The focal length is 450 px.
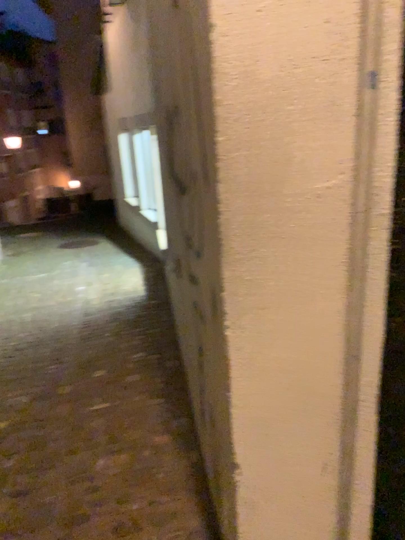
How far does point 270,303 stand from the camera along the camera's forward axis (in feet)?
2.95

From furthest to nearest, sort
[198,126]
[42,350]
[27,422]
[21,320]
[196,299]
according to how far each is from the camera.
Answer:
[21,320]
[42,350]
[27,422]
[196,299]
[198,126]

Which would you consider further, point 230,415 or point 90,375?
point 90,375

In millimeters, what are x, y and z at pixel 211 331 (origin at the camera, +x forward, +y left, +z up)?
(938, -19, -140)

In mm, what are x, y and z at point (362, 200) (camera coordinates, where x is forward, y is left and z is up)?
(810, -290, 115)

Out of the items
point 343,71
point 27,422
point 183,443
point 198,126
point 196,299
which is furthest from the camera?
point 27,422

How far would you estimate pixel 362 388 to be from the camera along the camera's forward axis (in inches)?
36.5

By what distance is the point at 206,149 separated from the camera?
0.83 m

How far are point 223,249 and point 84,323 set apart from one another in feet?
9.98

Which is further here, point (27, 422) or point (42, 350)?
point (42, 350)

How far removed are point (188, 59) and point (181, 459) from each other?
1.54 meters

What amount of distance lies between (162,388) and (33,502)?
896 millimetres

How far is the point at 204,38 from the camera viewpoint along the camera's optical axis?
786mm

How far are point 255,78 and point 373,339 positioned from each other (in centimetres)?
54

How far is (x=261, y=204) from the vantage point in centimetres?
84

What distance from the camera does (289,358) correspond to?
93cm

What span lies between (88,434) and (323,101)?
187cm

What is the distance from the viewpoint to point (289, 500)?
1036mm

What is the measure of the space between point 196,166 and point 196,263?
239mm

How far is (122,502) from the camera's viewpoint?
167 cm

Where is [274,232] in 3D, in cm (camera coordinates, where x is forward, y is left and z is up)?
(85, -14, 6)

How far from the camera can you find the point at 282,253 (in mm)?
865

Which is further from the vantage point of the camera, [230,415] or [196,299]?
[196,299]
